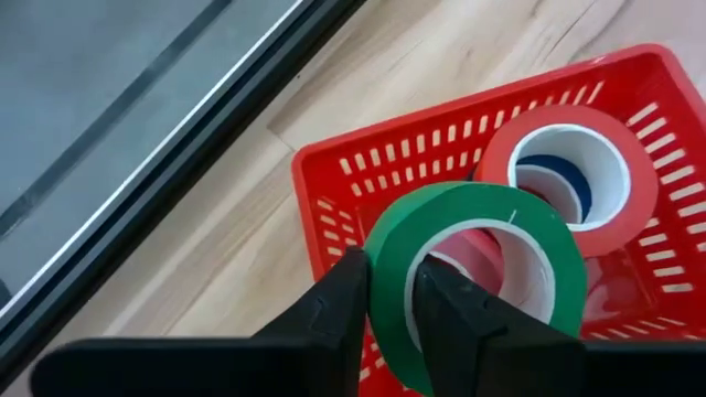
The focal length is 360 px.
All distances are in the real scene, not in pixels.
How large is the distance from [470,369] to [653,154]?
0.472ft

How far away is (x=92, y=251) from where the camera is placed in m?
0.206

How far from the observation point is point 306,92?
0.238 m

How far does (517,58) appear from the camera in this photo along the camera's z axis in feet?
0.723

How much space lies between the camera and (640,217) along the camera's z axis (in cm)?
12.9

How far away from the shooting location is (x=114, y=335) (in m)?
0.204

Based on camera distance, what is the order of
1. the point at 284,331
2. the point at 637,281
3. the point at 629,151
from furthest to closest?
the point at 637,281, the point at 629,151, the point at 284,331

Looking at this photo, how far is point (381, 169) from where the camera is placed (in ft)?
0.552

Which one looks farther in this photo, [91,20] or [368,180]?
[91,20]

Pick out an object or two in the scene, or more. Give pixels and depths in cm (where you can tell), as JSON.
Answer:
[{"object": "green tape roll", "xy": [474, 277]}, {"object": "pink-red tape roll", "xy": [568, 178], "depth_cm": 16.0}]

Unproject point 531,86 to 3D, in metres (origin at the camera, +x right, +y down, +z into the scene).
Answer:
(0.070, -0.046, 0.142)

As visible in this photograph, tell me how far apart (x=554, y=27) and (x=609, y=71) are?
10.2 cm

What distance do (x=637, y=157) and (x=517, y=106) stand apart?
0.048 meters

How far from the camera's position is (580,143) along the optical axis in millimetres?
147

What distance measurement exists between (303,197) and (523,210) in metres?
0.082

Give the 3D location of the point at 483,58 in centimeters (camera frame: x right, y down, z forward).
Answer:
(8.1, -9.0, 22.4)

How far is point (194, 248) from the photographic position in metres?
0.214

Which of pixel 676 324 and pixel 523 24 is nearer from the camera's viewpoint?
pixel 676 324
